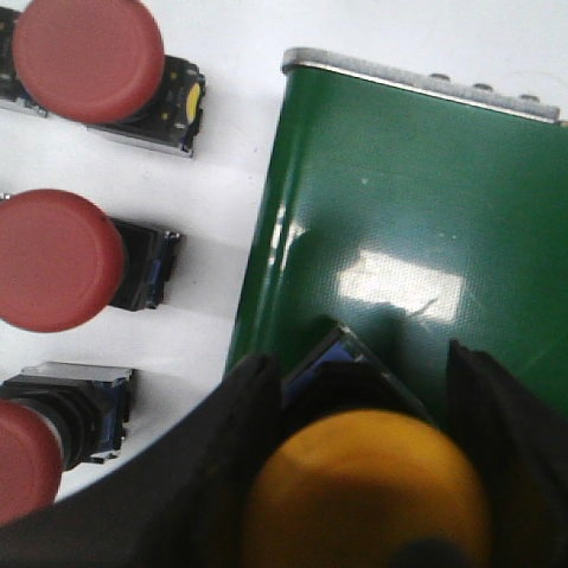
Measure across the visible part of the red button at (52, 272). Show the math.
Actual size ≈ 3.7 cm
Edge pixels: (52, 190), (52, 331)
Size in the image = 331 − 190 = 141 px
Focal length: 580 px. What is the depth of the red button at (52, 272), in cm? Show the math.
Distance from the camera = focal length × actual size / size in the image = 580 × 3.7 / 141 = 15.2 cm
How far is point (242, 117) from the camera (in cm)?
23.2
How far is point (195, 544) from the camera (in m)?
0.075
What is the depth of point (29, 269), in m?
0.153
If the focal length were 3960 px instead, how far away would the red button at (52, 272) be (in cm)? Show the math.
Distance from the camera = focal length × actual size / size in the image = 3960 × 3.7 / 141 = 103.9 cm
